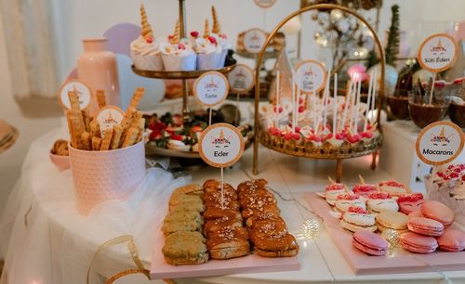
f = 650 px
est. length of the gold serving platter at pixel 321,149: 0.26 m
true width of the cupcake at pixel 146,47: 0.06 m
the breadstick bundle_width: 0.15 m
